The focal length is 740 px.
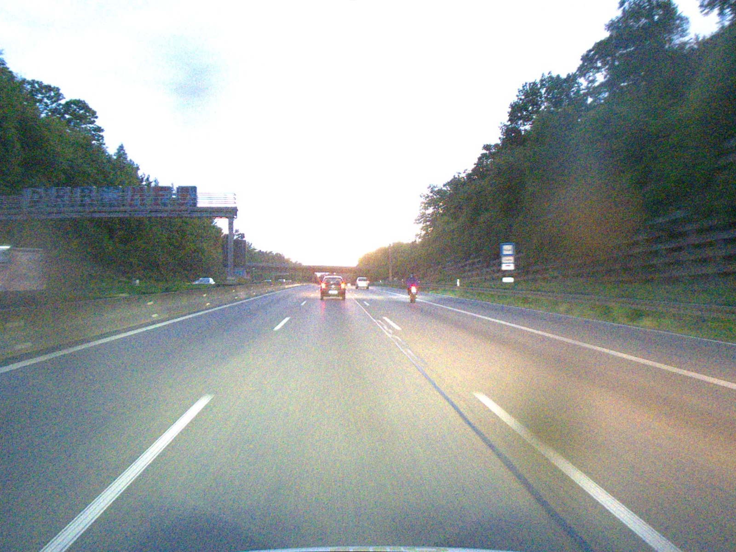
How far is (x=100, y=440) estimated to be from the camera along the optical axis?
6.73 metres

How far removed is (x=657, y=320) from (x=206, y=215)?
3856cm

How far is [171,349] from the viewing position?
14.9 metres

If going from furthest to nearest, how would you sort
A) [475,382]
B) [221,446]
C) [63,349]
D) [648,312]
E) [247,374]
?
1. [648,312]
2. [63,349]
3. [247,374]
4. [475,382]
5. [221,446]

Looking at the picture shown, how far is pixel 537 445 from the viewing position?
6692 mm

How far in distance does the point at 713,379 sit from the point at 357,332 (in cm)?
981

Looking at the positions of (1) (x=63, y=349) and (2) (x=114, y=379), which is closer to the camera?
(2) (x=114, y=379)

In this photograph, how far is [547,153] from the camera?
52356 millimetres

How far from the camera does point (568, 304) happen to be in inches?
1267

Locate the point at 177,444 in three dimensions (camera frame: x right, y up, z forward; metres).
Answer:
(-1.70, -1.43, 6.58)

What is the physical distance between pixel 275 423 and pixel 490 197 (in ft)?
200

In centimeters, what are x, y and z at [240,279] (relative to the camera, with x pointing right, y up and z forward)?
(-936, -24, 5422)

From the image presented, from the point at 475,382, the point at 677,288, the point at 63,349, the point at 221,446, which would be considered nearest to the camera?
the point at 221,446

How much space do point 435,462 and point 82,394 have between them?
17.5 feet

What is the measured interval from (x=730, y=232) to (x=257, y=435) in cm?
2555

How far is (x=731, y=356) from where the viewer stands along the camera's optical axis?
14.3m

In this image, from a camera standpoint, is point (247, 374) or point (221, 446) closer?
point (221, 446)

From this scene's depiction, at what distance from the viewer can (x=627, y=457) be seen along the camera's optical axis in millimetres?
6338

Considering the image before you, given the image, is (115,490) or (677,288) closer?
(115,490)

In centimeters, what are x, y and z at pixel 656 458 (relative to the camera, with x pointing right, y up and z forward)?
(240, -145, 627)

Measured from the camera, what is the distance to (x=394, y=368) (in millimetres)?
12192

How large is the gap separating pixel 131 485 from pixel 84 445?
147 cm

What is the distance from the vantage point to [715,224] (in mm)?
28931
